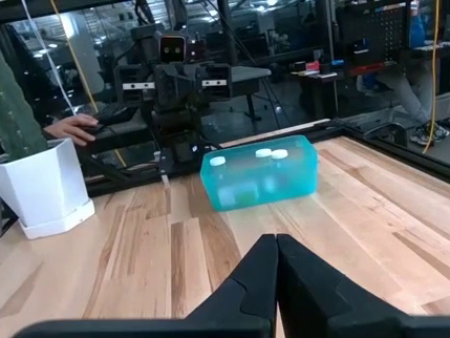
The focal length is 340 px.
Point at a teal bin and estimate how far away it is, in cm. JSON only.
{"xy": [257, 173], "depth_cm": 51.0}
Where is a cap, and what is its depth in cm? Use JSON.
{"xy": [262, 152], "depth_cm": 56.0}
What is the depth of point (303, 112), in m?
3.68
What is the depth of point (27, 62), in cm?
323.8
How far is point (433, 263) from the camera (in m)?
0.34
